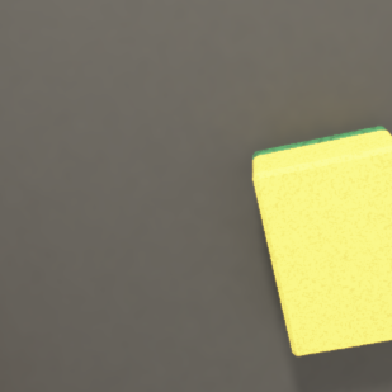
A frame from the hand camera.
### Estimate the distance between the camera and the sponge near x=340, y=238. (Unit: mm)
229 mm.

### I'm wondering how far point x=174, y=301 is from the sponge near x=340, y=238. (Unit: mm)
96 mm.

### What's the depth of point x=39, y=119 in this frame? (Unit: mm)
253 mm.

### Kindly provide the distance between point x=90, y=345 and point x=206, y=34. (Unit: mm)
168 mm.

